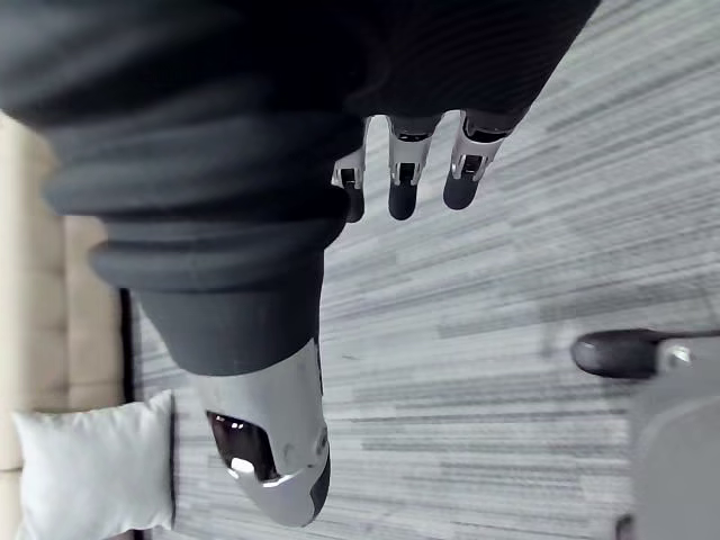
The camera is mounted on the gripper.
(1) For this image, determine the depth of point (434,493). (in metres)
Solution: 0.626
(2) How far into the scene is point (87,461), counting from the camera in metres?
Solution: 0.957
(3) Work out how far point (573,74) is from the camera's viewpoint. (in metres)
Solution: 0.550
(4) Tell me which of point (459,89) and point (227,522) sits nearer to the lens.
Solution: point (459,89)
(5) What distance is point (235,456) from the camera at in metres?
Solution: 0.068
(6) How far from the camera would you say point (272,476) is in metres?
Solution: 0.071
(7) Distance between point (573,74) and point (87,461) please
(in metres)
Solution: 1.459
